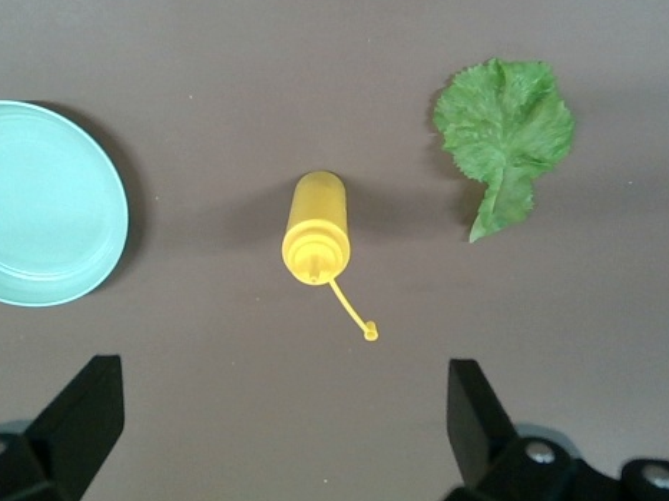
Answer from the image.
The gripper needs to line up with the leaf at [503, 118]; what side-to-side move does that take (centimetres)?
16.8 centimetres right

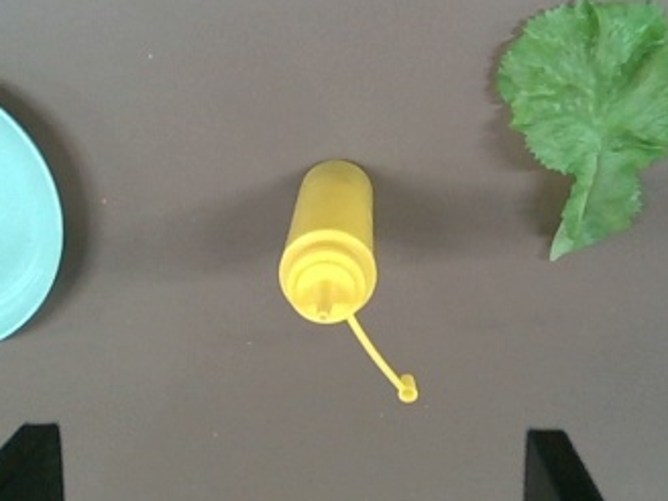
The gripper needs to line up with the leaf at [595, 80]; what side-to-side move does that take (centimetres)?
16.2 centimetres right

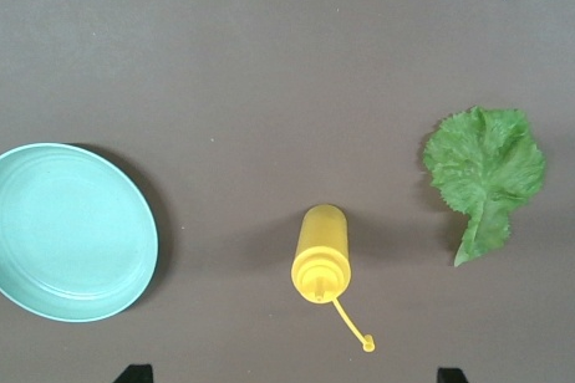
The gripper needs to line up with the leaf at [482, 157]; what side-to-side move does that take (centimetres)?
16.6 centimetres right

